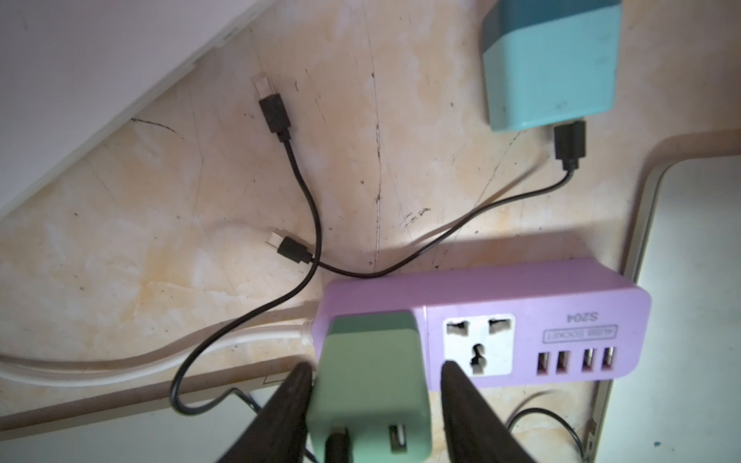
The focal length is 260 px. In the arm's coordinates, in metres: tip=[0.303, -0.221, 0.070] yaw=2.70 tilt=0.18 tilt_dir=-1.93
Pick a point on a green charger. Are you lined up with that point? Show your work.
Green charger: pixel (368, 405)
Where the gripper would land: (373, 375)
Error right in the picture ~ -0.001 m
Error up in the picture ~ 0.003 m
Picture right, in the arm's axes = (cos(yaw), sin(yaw)) = (cos(2.70), sin(2.70)) = (-0.904, 0.427)
Picture up, in the arm's axes = (-sin(yaw), cos(yaw)) = (-0.427, -0.904)
Move = error right * picture right + error up * picture up = -0.001 * (-0.904, 0.427) + 0.003 * (-0.427, -0.904) = (0.000, -0.003) m
Goal = tip + move = (0.303, -0.221) + (0.000, -0.003) = (0.303, -0.224) m
Length of the move = sqrt(0.000**2 + (-0.003)**2) = 0.003 m
Lined up (within 0.02 m)? 0.003 < 0.02, so yes
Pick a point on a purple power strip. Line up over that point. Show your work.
Purple power strip: pixel (521, 292)
Where the gripper would land: (373, 375)
Error right in the picture ~ 0.068 m
Error up in the picture ~ 0.012 m
Picture right, in the arm's axes = (cos(yaw), sin(yaw)) = (cos(2.70), sin(2.70)) = (-0.904, 0.427)
Picture up, in the arm's axes = (-sin(yaw), cos(yaw)) = (-0.427, -0.904)
Move = error right * picture right + error up * picture up = 0.068 * (-0.904, 0.427) + 0.012 * (-0.427, -0.904) = (-0.067, 0.018) m
Goal = tip + move = (0.303, -0.221) + (-0.067, 0.018) = (0.236, -0.203) m
Length of the move = sqrt((-0.067)**2 + 0.018**2) = 0.069 m
Lined up to begin with (within 0.02 m)? 0.069 >= 0.02, so no
